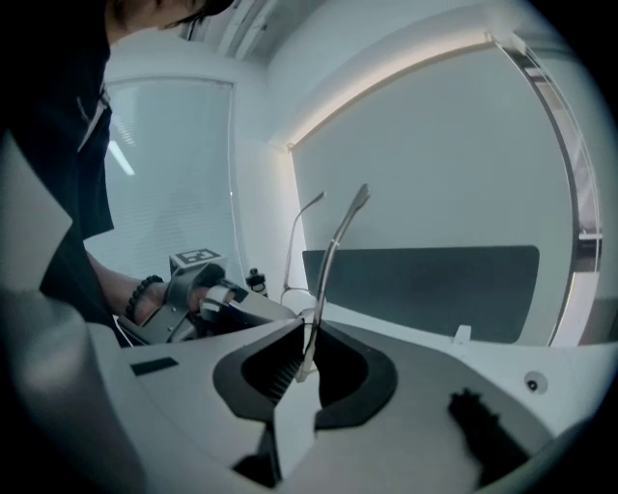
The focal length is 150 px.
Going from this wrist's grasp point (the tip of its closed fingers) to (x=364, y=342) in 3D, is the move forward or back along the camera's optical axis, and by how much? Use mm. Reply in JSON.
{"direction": "back", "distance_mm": 38}

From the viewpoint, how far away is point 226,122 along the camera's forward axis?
65.8 cm

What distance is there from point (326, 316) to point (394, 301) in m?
0.261

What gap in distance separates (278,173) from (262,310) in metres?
0.886

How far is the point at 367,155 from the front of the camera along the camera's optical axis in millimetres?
520

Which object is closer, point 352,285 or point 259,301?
point 259,301

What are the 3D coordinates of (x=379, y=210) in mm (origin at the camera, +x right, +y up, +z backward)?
(270, 143, -535)

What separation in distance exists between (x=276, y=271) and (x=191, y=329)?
0.754m

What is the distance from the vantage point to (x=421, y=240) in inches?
17.06

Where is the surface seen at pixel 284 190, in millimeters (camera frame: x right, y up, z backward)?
(-164, 351, -862)

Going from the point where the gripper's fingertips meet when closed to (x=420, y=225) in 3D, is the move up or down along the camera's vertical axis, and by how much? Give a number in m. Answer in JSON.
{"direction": "up", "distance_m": 0.127}

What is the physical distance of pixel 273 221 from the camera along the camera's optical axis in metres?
0.832

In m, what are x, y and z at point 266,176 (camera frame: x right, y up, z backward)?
(-0.262, 0.424, -0.800)

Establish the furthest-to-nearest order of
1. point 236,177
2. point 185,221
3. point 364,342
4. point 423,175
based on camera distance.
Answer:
point 236,177, point 185,221, point 423,175, point 364,342

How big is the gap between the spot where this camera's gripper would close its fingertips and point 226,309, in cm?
8.3

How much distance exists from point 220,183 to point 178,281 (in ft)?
2.548

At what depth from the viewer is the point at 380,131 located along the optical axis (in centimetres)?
45.2

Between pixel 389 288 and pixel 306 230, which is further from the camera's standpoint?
pixel 306 230

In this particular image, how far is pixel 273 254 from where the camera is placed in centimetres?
83.4

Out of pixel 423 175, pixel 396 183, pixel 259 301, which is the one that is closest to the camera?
pixel 259 301

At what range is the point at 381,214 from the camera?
1.738 ft

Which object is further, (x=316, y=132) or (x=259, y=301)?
(x=316, y=132)

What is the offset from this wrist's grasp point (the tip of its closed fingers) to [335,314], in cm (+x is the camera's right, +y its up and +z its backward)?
(10.4, -21.3, -43.2)

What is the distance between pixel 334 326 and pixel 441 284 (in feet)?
1.187

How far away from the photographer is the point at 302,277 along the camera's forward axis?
93.1cm

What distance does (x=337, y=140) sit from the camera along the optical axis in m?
0.602

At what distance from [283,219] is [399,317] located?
2.482 feet
